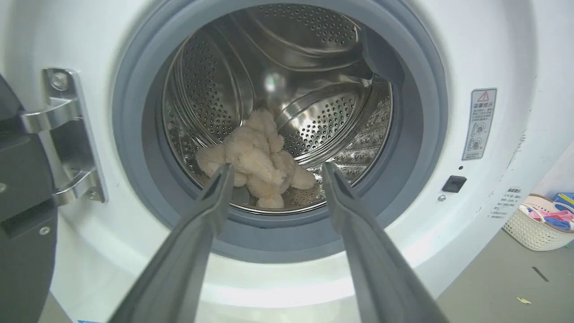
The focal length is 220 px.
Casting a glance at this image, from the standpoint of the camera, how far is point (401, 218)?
11.16 inches

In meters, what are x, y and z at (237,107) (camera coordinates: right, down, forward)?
(-0.117, -0.121, 0.557)

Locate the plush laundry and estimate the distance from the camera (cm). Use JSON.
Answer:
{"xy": [254, 164], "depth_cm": 47.2}

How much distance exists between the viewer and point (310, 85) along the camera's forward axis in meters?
0.572

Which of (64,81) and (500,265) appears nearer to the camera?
(64,81)

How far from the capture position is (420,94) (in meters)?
0.197

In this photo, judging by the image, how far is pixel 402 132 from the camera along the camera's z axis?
25.6 cm

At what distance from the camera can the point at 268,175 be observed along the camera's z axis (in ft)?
1.578

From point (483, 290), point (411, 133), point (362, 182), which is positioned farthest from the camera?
point (483, 290)

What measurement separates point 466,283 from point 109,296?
0.971m

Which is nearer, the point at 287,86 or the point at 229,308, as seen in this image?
the point at 229,308

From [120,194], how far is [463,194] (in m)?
0.406

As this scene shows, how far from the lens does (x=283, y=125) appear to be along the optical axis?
612 mm

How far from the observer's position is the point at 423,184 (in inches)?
9.92

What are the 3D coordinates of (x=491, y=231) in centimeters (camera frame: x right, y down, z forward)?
(27.5, 10.0, 27.6)

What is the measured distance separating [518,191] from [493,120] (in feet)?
0.334

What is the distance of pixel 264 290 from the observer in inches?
13.31

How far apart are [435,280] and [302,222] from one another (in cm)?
22.1
